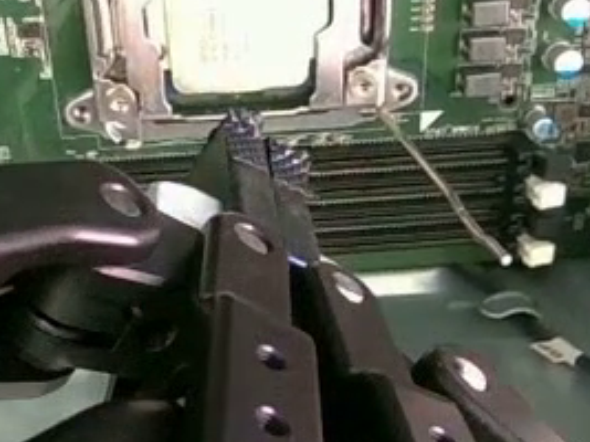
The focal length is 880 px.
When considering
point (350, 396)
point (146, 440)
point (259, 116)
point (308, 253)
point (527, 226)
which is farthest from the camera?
point (527, 226)

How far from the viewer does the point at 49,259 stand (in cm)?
9.8

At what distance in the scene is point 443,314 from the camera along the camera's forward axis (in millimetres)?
282

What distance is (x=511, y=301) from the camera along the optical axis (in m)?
0.281

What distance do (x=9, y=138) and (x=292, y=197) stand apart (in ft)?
0.457

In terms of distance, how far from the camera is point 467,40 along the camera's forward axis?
0.829 feet

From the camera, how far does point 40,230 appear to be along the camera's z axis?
0.315 feet

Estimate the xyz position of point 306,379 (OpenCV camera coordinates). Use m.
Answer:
(0.001, 0.017, 0.093)

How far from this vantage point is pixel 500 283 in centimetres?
29.1

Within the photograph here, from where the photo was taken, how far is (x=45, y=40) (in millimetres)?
242

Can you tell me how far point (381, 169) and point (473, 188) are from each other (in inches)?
1.18

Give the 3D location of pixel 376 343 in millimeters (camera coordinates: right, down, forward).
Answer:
(10, 16, 116)

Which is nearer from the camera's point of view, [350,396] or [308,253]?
[350,396]

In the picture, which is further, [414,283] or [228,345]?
[414,283]

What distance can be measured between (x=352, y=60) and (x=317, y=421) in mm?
178

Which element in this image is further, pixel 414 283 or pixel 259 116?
pixel 414 283

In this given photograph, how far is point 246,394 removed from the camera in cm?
8.4

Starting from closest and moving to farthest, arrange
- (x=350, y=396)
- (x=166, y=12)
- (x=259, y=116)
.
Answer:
(x=350, y=396)
(x=166, y=12)
(x=259, y=116)

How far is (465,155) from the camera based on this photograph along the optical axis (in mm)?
272

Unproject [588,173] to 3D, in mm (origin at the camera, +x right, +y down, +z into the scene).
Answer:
(90, -15, 284)

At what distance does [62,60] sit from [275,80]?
61mm

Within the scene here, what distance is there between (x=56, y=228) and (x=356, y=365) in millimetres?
39
